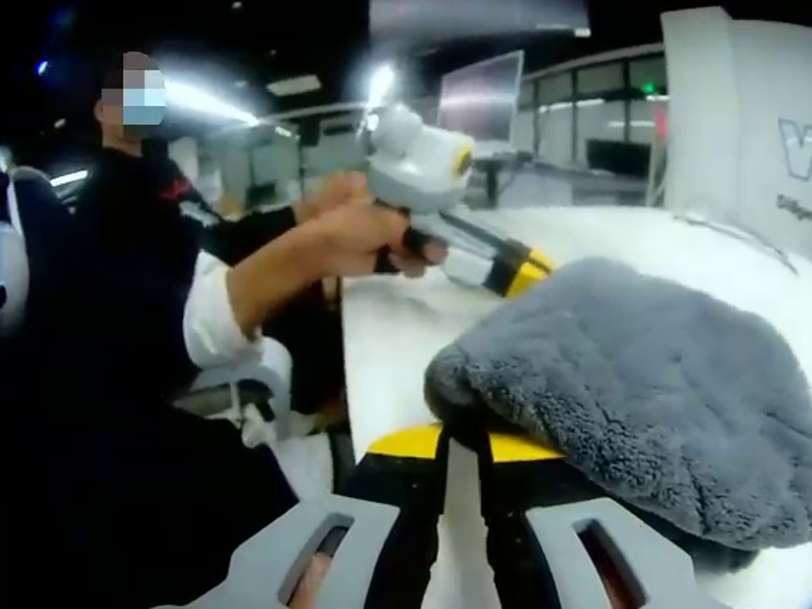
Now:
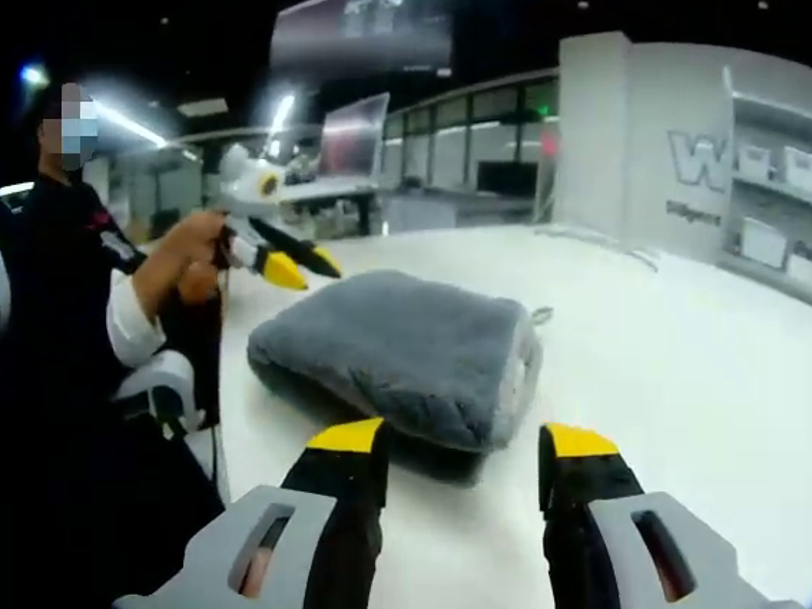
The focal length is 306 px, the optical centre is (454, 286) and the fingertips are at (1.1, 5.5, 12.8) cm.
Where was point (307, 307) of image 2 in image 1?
[521, 313]
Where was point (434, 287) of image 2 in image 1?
[667, 287]
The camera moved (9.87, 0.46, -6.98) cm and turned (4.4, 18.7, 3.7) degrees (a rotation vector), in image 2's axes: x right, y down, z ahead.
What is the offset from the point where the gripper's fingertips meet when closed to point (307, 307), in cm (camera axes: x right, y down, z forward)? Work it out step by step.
In image 1: (521, 313)
Lens distortion: too large to triangulate
Estimated depth: about 20.0 cm
Right of the camera: about -10.5 cm
Down from the camera: about 1.5 cm
From the fingertips = (right, down, depth) - fingertips = (-10.5, 1.5, 20.0) - (1.1, 5.5, 12.8) = (-11.6, -4.0, 7.2) cm
Would closing now pinch that exact spot? no
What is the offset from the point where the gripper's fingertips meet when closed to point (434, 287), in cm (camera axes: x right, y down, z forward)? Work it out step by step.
In image 1: (667, 287)
Lens distortion: too large to triangulate
Estimated depth: about 25.6 cm
Right of the camera = (x - centre x) * depth / focal length = (434 - 454) * 25.6 / 306 = -1.7 cm
Down from the camera = (y - centre y) * depth / focal length = (287 - 286) * 25.6 / 306 = 0.1 cm
From the fingertips = (right, down, depth) - fingertips = (-1.7, 0.1, 25.6) - (1.1, 5.5, 12.8) = (-2.8, -5.4, 12.8) cm
Would closing now pinch that exact spot? no
